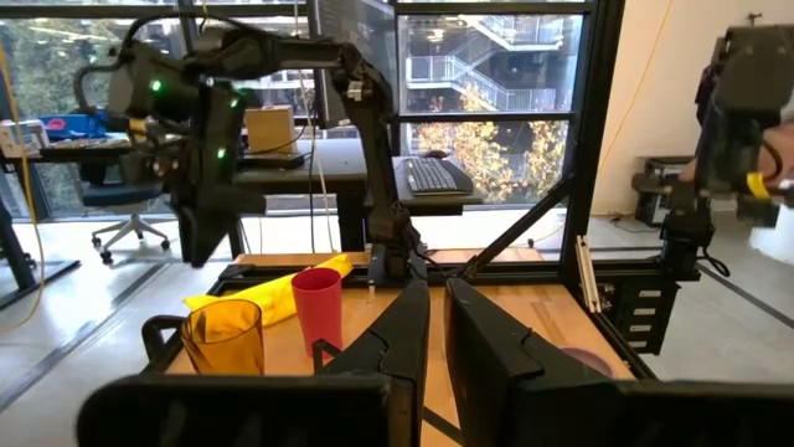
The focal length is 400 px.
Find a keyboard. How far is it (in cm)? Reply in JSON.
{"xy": [437, 178], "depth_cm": 136.8}
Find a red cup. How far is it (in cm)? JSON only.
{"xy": [318, 281], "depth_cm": 64.8}
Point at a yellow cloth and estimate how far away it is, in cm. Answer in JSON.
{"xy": [271, 293], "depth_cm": 76.2}
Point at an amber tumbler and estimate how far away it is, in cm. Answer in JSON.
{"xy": [218, 353], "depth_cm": 45.6}
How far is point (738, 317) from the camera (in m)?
2.200
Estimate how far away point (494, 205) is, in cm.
364.9
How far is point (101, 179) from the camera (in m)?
3.097
